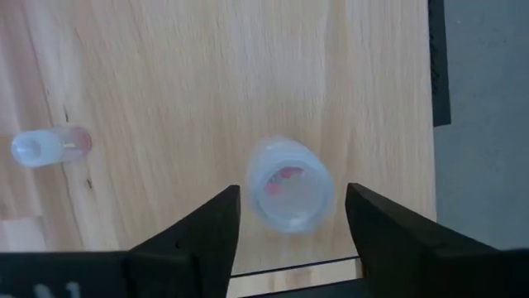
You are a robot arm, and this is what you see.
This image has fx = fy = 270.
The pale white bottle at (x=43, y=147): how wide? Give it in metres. 0.032 m.
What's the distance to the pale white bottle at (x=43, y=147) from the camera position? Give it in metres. 0.235 m.
